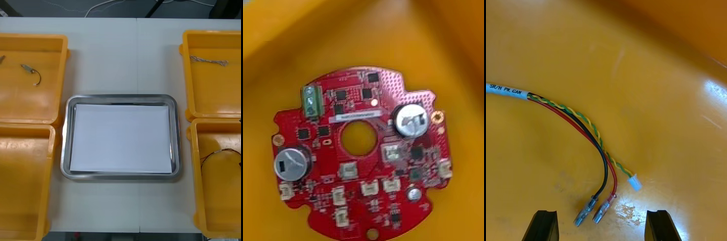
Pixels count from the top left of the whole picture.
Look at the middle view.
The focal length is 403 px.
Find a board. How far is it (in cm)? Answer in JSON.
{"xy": [359, 151], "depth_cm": 21.3}
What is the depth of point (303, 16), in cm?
14.9
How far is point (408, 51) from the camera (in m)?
0.212
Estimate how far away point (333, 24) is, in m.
0.211
